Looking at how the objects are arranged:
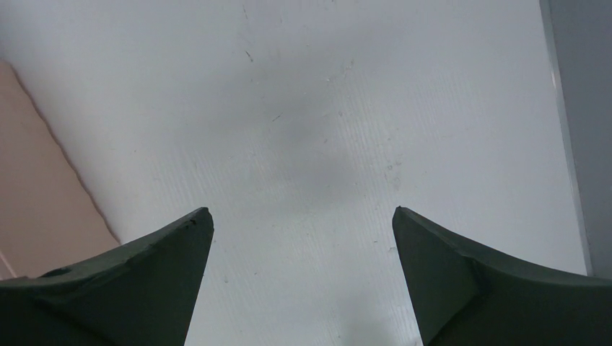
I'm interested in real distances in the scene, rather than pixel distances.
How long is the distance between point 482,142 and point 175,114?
329 millimetres

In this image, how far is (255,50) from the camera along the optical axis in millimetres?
318

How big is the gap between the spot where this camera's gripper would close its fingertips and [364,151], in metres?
0.20

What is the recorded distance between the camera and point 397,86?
0.32 metres

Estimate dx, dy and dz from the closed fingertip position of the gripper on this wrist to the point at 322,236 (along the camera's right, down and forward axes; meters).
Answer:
(0.019, 0.050, 0.202)

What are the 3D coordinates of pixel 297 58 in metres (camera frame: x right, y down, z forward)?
(-0.009, -0.120, 0.319)

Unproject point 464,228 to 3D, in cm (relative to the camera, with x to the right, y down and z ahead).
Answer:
(17.7, 6.0, 34.8)

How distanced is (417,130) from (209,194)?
0.24 metres

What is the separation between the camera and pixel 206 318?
371 mm

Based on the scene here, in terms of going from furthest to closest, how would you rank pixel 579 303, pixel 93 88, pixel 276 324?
pixel 276 324 → pixel 93 88 → pixel 579 303

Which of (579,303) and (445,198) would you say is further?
(445,198)

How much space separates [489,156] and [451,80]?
0.303 ft

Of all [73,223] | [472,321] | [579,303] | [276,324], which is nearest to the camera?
[579,303]

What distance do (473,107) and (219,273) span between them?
0.34 m

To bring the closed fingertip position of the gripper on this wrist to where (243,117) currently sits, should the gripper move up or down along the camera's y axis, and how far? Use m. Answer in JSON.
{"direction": "up", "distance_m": 0.080}

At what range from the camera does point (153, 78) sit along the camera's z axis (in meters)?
0.32

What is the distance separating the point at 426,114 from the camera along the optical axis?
0.33 metres

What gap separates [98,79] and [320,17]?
0.788 ft

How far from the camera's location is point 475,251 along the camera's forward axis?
0.09 m

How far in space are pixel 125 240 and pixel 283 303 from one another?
0.646 ft

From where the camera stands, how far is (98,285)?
0.220 feet

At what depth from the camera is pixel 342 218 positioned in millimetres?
347

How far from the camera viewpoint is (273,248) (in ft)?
1.16

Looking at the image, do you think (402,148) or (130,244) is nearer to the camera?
(130,244)

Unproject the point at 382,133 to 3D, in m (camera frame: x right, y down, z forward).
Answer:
(0.080, -0.045, 0.331)

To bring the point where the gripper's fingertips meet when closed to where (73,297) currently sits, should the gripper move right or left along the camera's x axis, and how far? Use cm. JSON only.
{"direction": "left", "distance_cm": 4.4}

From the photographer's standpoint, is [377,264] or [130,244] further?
[377,264]
